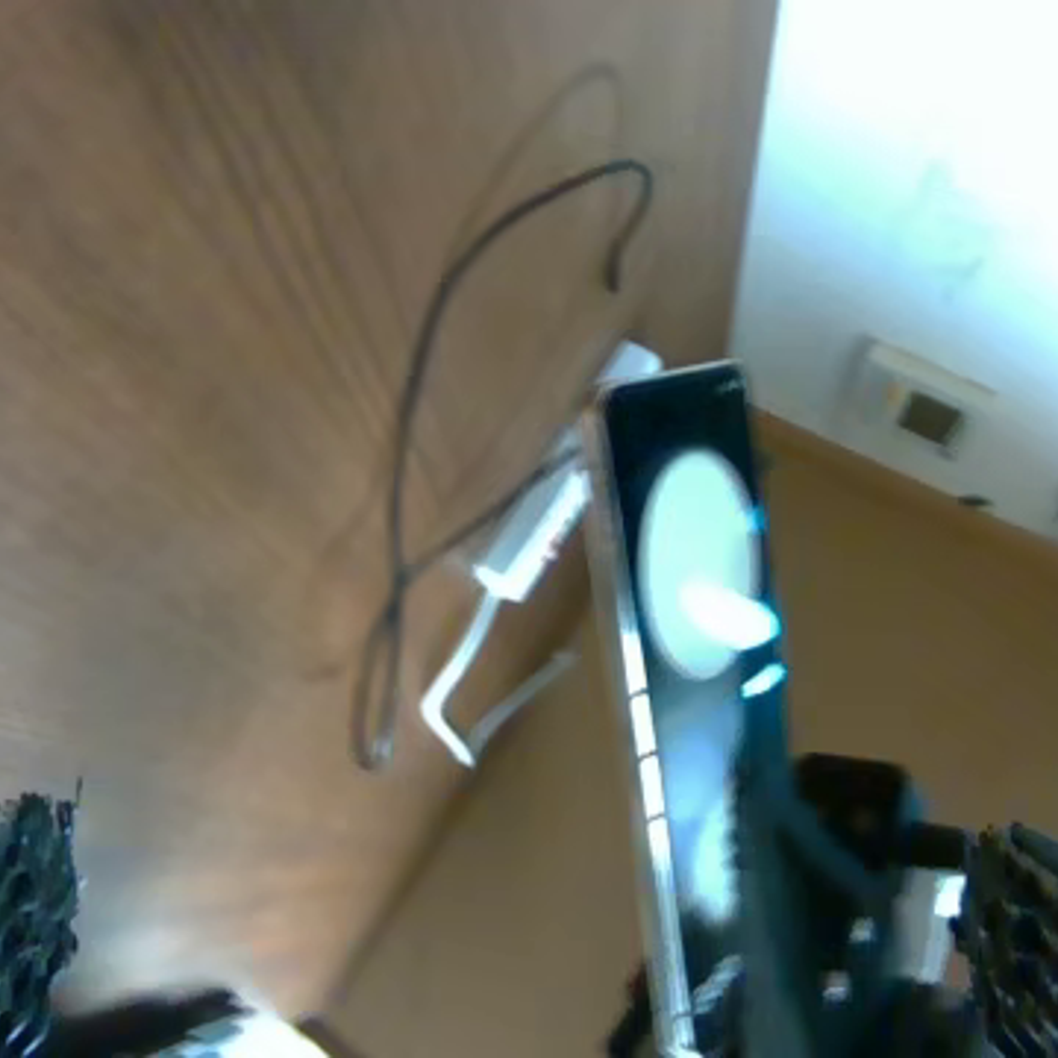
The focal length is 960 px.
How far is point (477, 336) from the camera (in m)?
0.472
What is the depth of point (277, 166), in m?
0.292
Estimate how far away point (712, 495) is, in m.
0.237
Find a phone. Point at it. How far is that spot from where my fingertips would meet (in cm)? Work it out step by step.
Where the fingertips would meet: pixel (528, 870), depth ≈ 9.5 cm
Phone: pixel (674, 515), depth ≈ 22.7 cm
Forward = object depth - fingertip depth = 22.7 - 9.5 = 13.2 cm
Right of the fingertips ≈ 3.3 cm
Down from the fingertips ≈ -3.8 cm
Distance = √(forward² + right² + down²) = √(13.2² + 3.3² + (-3.8)²) = 14.1 cm
